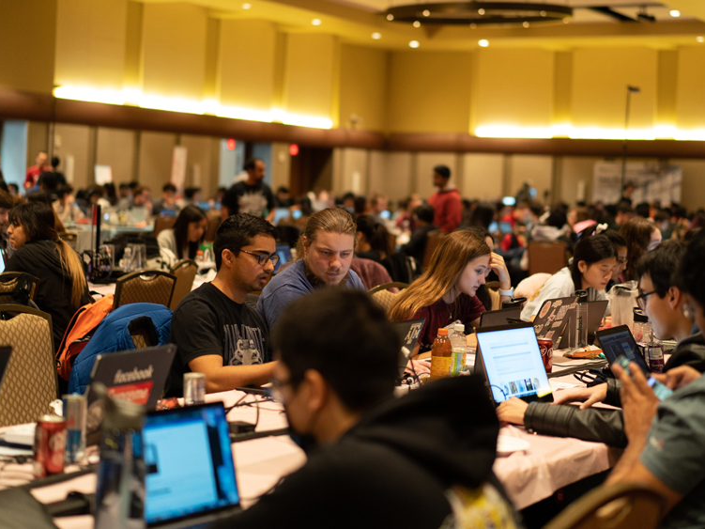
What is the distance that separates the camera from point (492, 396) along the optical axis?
2950 millimetres

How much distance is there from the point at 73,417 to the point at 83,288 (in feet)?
9.06

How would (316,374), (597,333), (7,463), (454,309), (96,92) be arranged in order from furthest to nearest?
(96,92) > (454,309) > (597,333) > (7,463) > (316,374)

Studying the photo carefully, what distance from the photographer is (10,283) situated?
177 inches

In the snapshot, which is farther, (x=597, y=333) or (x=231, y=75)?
(x=231, y=75)

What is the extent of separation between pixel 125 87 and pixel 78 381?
12.8m

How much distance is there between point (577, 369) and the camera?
3.91 m

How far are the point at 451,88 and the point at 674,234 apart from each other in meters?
9.27

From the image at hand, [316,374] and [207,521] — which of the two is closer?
[316,374]

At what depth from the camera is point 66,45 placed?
45.7ft

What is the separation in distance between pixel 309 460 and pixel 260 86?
16273 millimetres

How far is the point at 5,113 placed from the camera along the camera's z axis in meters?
12.9

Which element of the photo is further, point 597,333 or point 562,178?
point 562,178

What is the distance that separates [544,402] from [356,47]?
55.2 feet

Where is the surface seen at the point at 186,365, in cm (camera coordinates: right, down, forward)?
(-63, 39, 321)

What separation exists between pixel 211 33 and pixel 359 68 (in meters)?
3.94

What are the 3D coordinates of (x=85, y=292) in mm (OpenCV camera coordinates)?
(-1559, 165, 4941)

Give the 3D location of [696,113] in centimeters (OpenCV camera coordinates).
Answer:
(726, -319, 1749)

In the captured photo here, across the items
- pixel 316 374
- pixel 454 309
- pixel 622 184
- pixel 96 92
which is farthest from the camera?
pixel 622 184

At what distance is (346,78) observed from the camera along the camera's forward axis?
18.7 meters

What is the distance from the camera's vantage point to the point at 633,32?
16.3 m

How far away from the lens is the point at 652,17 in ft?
50.8

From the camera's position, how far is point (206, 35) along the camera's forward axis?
16.2 m
